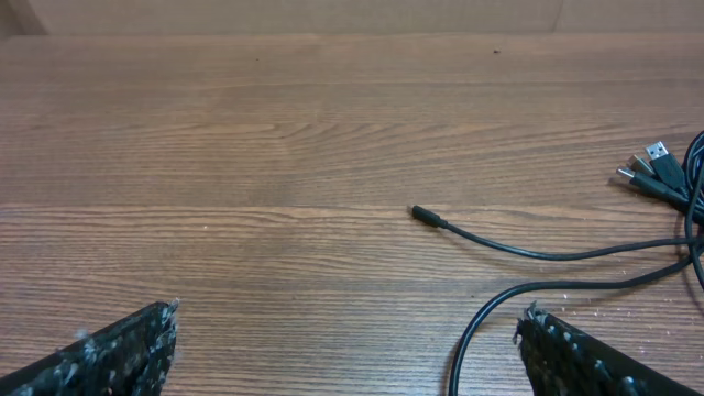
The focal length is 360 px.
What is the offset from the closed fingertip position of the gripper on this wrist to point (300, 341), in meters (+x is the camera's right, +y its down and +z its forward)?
(-0.032, 0.057, 0.131)

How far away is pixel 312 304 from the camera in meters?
0.244

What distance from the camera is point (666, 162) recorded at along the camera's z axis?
29.8cm

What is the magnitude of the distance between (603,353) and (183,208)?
0.309m

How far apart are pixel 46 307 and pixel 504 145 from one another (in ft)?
1.325

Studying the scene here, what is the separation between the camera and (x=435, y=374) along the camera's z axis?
0.693 ft

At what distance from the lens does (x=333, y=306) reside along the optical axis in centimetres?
24.3

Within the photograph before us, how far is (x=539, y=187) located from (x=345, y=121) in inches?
8.06

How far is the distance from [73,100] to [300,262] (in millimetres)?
387

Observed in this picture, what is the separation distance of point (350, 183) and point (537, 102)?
0.255 metres

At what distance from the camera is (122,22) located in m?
0.567

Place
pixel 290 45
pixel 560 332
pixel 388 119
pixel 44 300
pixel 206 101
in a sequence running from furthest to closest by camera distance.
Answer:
pixel 290 45 → pixel 206 101 → pixel 388 119 → pixel 44 300 → pixel 560 332

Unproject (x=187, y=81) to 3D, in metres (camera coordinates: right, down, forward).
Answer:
(-0.217, -0.153, 0.464)

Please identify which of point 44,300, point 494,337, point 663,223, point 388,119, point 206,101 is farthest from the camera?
point 206,101

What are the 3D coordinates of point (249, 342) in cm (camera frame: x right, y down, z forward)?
(-6.6, 9.1, 22.6)

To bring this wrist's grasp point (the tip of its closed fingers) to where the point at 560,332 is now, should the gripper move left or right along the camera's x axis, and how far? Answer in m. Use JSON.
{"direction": "right", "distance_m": 0.047}

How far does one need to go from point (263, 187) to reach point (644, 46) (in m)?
0.581

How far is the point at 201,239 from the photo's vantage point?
0.284 m

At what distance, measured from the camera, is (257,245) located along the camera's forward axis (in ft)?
0.916

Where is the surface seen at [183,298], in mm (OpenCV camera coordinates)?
(-119, 70, 248)

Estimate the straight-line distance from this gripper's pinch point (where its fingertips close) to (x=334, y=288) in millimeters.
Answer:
160

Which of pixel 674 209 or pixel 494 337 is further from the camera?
pixel 674 209

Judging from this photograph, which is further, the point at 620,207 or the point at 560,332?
the point at 620,207

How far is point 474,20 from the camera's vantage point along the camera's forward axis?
0.554m

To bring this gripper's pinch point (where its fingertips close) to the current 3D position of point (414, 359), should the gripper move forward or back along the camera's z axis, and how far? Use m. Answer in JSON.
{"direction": "forward", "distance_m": 0.122}

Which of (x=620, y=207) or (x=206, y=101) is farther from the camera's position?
(x=206, y=101)

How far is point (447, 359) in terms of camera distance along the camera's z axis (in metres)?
0.217
